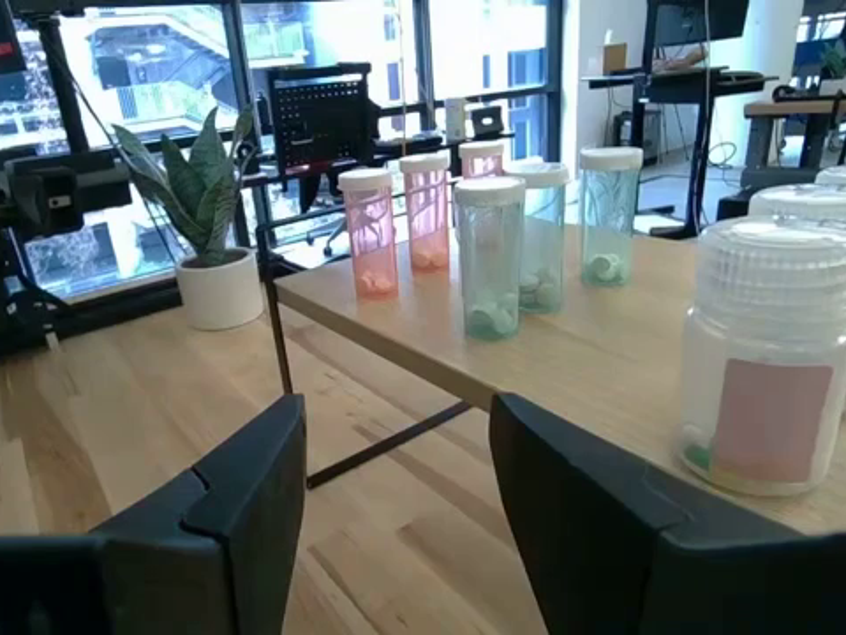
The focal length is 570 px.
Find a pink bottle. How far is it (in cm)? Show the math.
Pixel: (363, 184)
Edges: (363, 169), (373, 297)
Apparent span = sqrt((373 - 363)^2 + (297 - 169)^2) = 128 px
True span: about 6.4 cm
Distance = focal length * true span / apparent span = 570 * 6.4 / 128 = 28.5 cm
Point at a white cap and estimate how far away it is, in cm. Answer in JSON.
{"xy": [607, 159], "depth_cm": 24.9}
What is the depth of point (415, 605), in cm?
28.9
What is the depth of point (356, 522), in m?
0.35
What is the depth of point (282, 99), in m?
2.44
